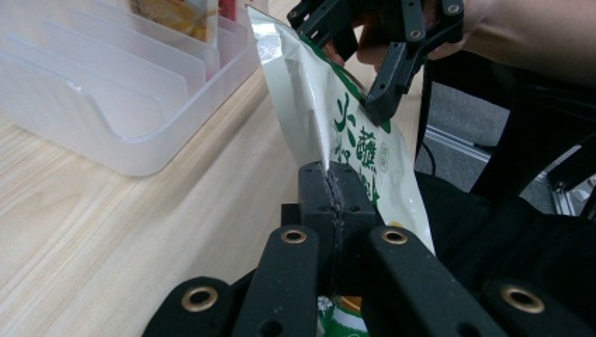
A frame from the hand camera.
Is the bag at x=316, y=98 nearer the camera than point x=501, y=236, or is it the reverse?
I'd say the bag at x=316, y=98.
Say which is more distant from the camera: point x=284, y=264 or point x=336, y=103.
Point x=336, y=103 is farther.
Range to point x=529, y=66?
31.3 cm or so.
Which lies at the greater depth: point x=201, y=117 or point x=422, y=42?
Point x=201, y=117 is the farther one.
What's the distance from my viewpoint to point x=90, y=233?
About 19.8 cm from the camera.
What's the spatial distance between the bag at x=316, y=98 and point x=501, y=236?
I'd say 33.8 cm.
